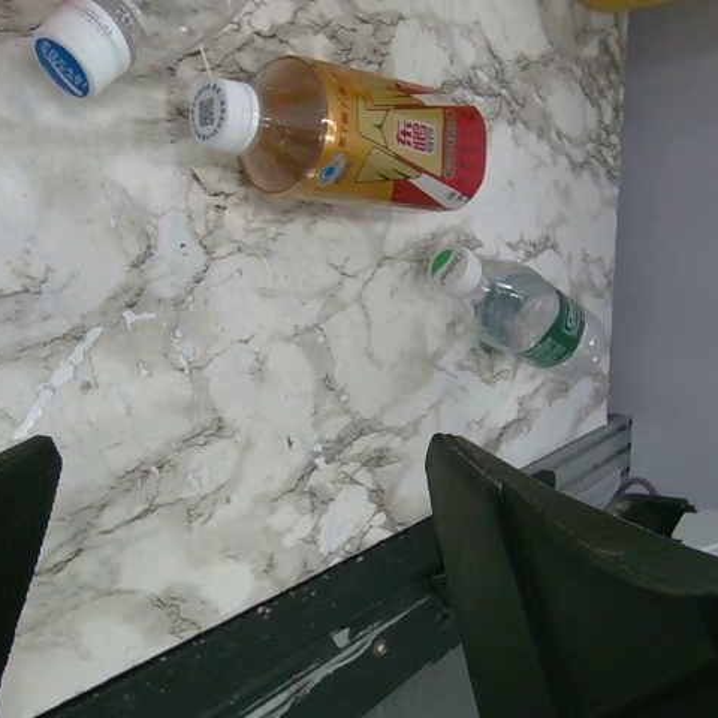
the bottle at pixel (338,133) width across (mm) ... 59
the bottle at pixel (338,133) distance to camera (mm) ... 295
